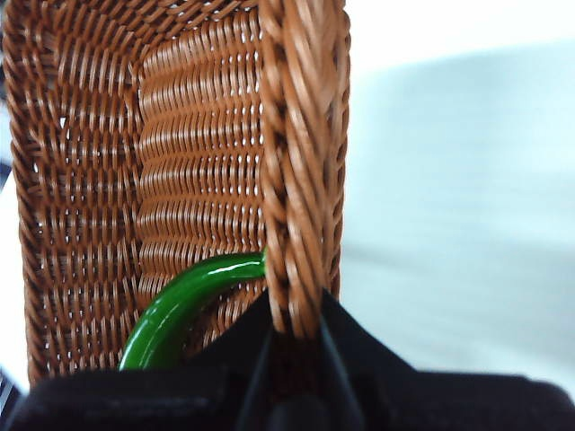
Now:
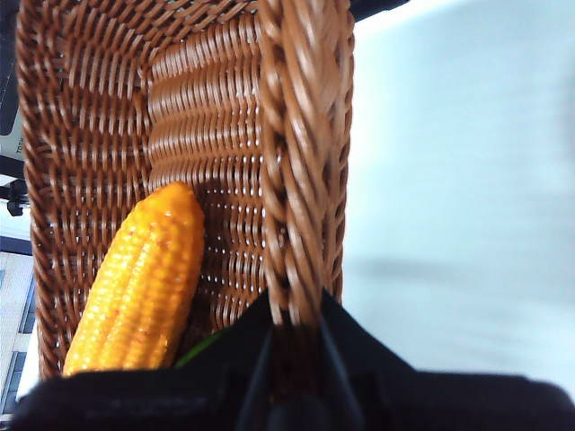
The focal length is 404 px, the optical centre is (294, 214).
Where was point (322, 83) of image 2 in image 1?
moved
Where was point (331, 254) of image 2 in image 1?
moved
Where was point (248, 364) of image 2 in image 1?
on the gripper
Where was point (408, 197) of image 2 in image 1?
[484, 142]
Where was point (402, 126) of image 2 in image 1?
[489, 67]
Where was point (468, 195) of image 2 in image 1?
[558, 147]
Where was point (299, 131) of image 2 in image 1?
moved
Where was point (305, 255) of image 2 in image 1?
moved
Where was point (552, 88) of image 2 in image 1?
out of view
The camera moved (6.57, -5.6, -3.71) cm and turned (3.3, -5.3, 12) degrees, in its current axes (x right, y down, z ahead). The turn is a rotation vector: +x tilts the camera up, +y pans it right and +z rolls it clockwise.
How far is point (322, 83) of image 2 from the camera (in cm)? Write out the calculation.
In image 1: it moved, so can't triangulate
Depth ~ 10.1 cm
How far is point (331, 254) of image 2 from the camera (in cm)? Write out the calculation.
In image 1: it moved, so can't triangulate
Depth ~ 12.4 cm
